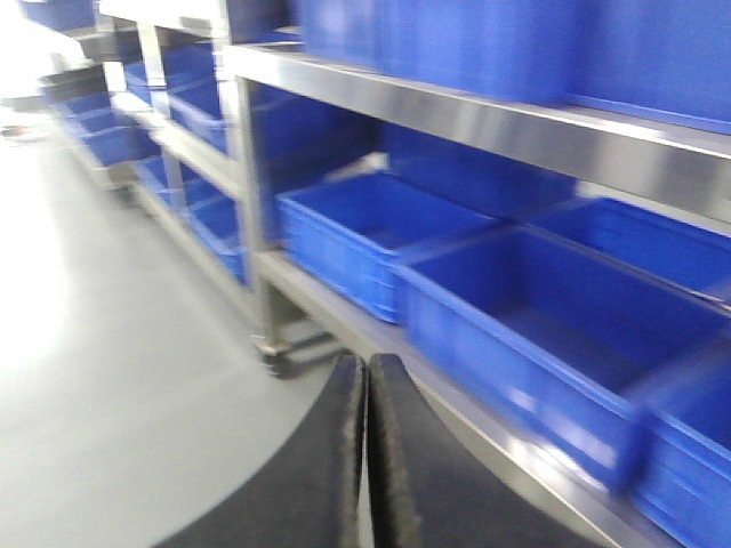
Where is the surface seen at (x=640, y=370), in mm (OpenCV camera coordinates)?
(481, 201, 1002)

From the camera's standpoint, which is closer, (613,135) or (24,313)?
(613,135)

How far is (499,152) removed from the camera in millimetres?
658

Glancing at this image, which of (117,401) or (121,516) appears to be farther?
(117,401)

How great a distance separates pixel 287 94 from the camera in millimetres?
1352

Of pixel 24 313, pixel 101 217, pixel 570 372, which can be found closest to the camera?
pixel 570 372

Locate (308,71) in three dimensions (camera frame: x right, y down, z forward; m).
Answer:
(-0.097, -0.314, 0.960)

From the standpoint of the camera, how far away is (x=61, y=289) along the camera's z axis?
207.5 cm

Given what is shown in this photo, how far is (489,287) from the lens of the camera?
115.5 cm

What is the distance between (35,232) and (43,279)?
500 millimetres

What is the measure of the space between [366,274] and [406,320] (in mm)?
128

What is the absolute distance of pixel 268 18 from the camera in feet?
4.313

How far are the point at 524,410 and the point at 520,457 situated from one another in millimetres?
67

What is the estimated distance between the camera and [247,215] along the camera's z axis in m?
1.394

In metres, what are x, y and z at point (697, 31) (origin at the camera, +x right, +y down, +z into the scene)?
(0.344, -0.235, 0.592)

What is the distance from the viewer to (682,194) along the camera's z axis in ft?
1.648

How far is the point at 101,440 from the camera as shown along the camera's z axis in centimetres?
139.5

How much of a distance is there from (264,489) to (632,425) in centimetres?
72.5

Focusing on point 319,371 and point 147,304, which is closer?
point 319,371

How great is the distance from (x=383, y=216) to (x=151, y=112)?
3.425 feet

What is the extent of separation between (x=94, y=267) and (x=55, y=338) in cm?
48.8

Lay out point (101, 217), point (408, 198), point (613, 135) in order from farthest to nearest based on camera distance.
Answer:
point (101, 217) → point (408, 198) → point (613, 135)

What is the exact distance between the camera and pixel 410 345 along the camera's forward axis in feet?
3.489
